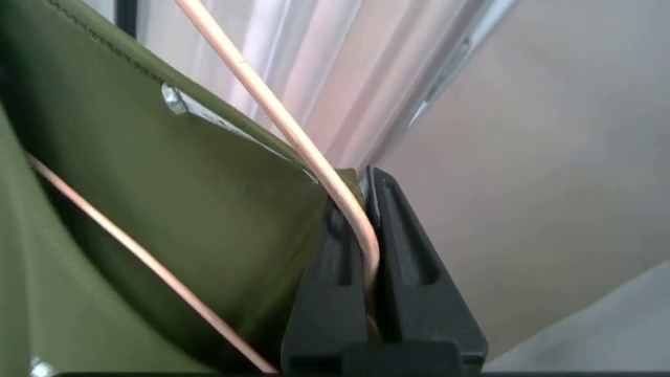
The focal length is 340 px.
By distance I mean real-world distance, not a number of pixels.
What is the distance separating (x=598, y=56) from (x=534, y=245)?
1.532 feet

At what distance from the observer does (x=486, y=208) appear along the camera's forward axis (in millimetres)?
982

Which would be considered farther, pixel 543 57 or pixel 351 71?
pixel 351 71

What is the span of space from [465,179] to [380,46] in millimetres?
525

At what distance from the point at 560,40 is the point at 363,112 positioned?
69.1 cm

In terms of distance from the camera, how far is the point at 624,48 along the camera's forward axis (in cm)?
71.5

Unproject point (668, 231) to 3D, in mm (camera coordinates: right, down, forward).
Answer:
(652, 85, 650)

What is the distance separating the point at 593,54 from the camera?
29.99 inches

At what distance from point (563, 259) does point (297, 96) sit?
3.148ft

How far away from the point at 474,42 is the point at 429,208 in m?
0.546

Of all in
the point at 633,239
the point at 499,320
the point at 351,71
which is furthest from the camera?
the point at 351,71

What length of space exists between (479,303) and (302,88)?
0.914 meters

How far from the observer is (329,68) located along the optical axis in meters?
1.173

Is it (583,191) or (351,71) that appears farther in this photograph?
(351,71)

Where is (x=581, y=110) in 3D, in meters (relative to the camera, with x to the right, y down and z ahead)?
(0.579, -0.183, 0.781)

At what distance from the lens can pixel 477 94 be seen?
1.024 metres

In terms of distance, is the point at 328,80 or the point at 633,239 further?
the point at 328,80

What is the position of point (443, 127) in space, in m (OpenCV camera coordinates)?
(0.359, -0.202, 1.109)

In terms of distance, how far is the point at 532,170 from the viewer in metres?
0.871

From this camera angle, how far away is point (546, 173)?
0.842 metres

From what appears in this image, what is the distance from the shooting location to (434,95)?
1153mm

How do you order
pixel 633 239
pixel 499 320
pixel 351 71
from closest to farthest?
pixel 633 239
pixel 499 320
pixel 351 71

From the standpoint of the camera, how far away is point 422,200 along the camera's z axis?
1.172 metres
